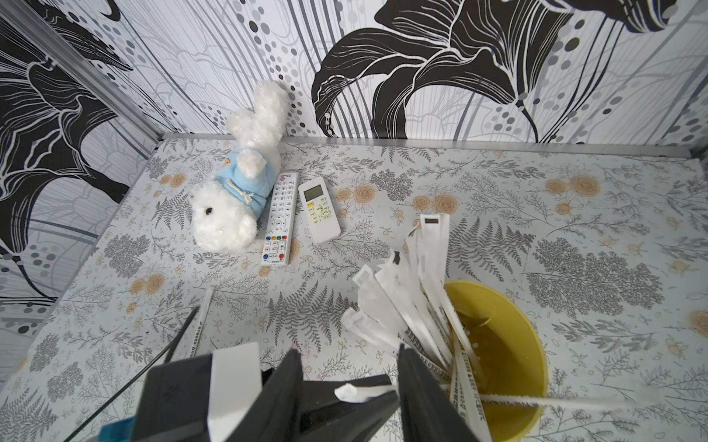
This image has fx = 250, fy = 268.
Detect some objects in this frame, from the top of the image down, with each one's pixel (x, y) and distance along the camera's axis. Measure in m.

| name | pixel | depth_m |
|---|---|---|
| white air conditioner remote | [316, 201] | 0.468 |
| white plush toy | [226, 207] | 0.412 |
| white tv remote | [279, 229] | 0.456 |
| white plastic utensil | [579, 403] | 0.289 |

